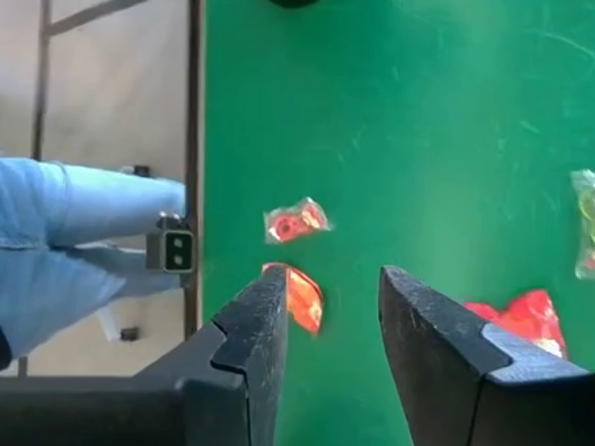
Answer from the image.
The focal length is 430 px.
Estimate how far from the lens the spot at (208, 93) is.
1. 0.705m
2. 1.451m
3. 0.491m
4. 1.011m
3
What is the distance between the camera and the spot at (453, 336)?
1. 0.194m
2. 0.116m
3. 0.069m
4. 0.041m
3
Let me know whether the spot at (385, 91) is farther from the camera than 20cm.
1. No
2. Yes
2
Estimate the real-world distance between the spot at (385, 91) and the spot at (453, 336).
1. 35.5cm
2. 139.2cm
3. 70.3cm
1
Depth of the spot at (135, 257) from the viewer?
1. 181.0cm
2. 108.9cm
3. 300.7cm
2
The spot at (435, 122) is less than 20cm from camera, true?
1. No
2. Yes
1
